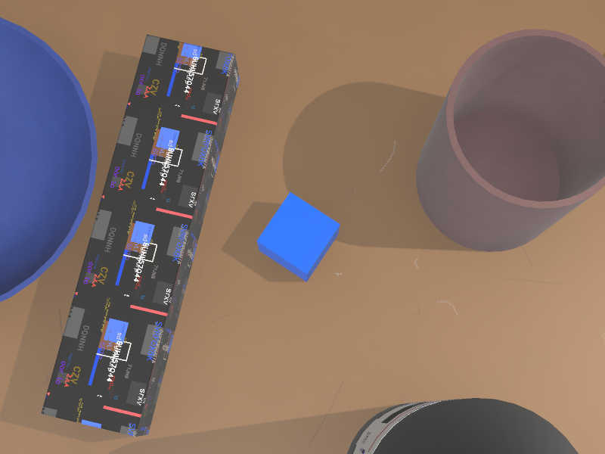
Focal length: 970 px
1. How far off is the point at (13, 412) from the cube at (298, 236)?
17.6 cm.
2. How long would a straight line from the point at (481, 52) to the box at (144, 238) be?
18.7 cm.
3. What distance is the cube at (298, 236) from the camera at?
49.2 cm.
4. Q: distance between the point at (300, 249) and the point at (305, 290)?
3.5 cm.
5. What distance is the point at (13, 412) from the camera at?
50.6 cm.
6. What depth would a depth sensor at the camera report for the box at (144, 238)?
48.2 cm.
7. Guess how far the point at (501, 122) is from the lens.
53.1 cm.
